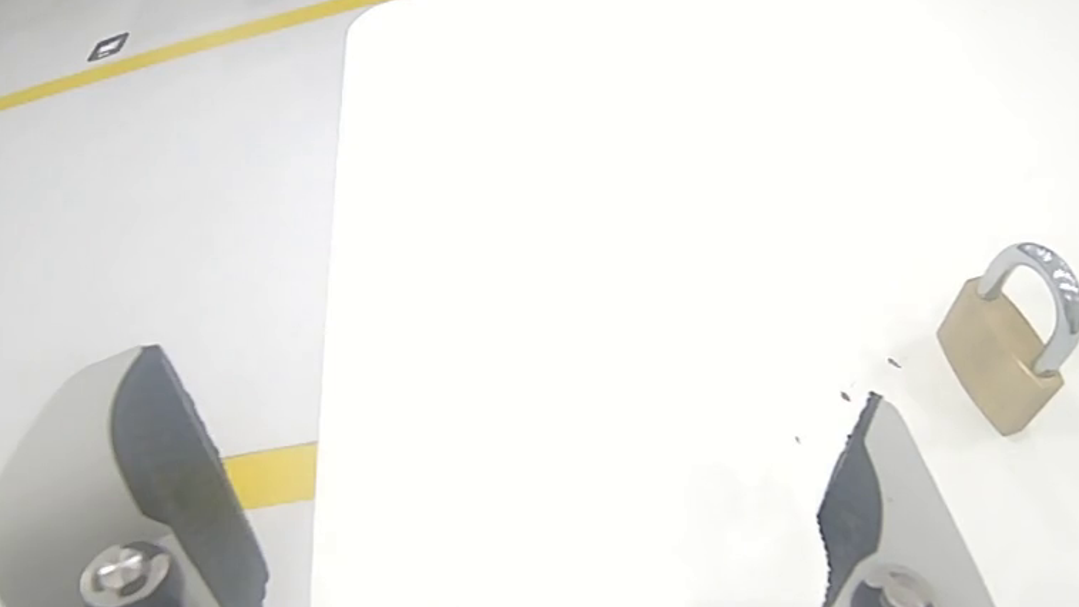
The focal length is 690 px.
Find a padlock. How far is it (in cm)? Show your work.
Pixel: (999, 359)
Endpoints: (973, 278), (1062, 384)
Apparent span = √((1062 − 973)² + (384 − 278)²) = 138 px
Real span ≈ 4.2 cm
Depth = focal length × real span / apparent span = 690 × 4.2 / 138 = 21.0 cm
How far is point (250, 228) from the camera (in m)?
1.419
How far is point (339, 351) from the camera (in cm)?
30.1
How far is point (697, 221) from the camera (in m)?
0.302
